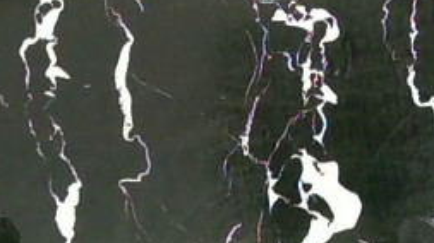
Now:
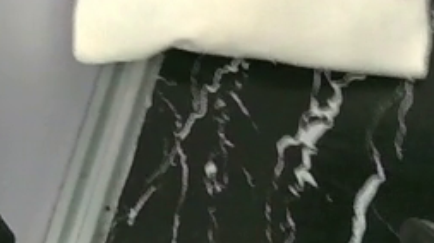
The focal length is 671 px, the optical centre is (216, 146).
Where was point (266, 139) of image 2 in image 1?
[6, 50]
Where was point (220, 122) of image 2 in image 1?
out of view
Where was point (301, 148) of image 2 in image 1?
[42, 44]
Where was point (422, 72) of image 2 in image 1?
out of view
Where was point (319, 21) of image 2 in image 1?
out of view
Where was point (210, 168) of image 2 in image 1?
out of view
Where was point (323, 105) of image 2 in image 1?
out of view
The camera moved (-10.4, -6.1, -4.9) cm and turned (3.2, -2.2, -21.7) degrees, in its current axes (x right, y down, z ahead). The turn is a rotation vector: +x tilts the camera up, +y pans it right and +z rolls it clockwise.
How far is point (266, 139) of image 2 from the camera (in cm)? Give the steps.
Same point in image 1: (6, 50)
Lens distortion: small
Corrected for the turn = (6, 50) rotated by (-3.2, 2.2, 21.7) degrees = (77, 23)
Disparity in x = 77 - 266 = -189 px
Pixels from centre = 77 - 216 = -139 px
Depth = (focal length × move right - pixels from centre × move ahead) / disparity = (671 × (-10.4) - (-139) × (-4.9)) / (-189) = (-6978.4 - 681.1) / (-189) = -7659.5 / (-189) = 40.5 cm
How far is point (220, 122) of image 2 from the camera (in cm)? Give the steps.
Same point in image 1: out of view, so can't triangulate
Depth ≈ 41.3 cm
